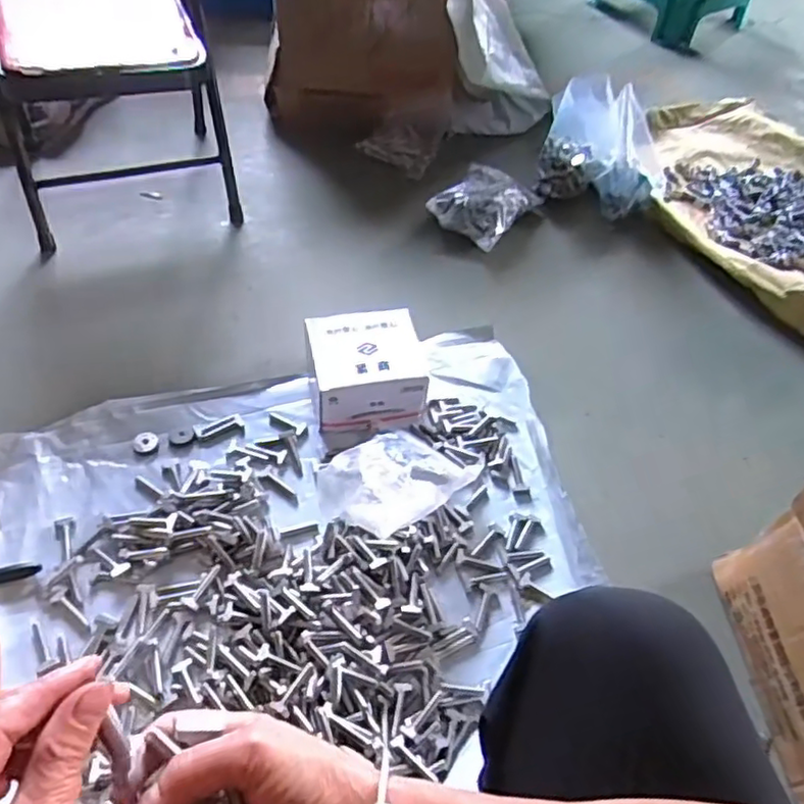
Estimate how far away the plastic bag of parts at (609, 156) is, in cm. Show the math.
Endpoints: (606, 76), (607, 218)
Physical size ~ 25.6 cm
Size in pixels = sqrt((607 - 606)**2 + (218 - 76)**2) = 142 px
Focal length ~ 650 px
Depth = focal length * physical size / size in pixels = 650 * 25.6 / 142 = 117.2 cm
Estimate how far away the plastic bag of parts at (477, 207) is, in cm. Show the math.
Endpoints: (448, 231), (509, 175)
Physical size ~ 14.6 cm
Size in pixels = sqrt((509 - 448)**2 + (231 - 175)**2) = 83 px
Depth = focal length * physical size / size in pixels = 650 * 14.6 / 83 = 114.3 cm
